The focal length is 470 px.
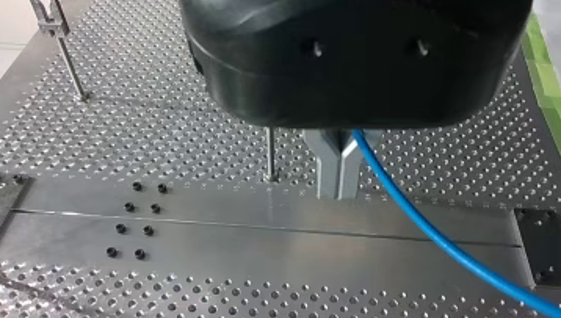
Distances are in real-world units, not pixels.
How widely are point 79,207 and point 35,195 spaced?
5.8cm

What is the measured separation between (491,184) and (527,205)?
48 millimetres

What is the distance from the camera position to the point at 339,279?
1.637 feet

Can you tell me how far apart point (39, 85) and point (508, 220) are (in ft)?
2.164

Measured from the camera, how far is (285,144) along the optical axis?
2.066ft

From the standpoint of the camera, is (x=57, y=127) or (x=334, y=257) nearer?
(x=334, y=257)

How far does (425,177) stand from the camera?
590mm

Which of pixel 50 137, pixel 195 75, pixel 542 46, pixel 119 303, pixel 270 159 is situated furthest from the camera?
pixel 542 46

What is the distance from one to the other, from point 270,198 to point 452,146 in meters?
0.255

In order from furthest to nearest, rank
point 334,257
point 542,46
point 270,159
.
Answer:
point 542,46, point 270,159, point 334,257

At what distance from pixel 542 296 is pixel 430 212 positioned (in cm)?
14.4

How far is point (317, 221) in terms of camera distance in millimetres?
548

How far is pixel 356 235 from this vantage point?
53.5 cm

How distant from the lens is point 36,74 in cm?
72.6

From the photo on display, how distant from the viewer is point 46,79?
719 millimetres

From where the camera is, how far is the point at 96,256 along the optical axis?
1.702 ft

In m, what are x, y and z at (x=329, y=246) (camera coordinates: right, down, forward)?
(0.055, 0.097, 0.525)

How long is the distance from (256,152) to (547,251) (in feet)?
1.178

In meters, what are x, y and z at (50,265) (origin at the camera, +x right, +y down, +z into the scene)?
(-0.241, 0.112, 0.513)

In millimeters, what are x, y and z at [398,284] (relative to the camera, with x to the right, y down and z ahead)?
(124, 131, 494)

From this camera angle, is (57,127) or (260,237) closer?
(260,237)

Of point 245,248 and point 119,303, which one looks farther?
point 245,248

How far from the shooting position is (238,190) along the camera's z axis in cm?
57.9
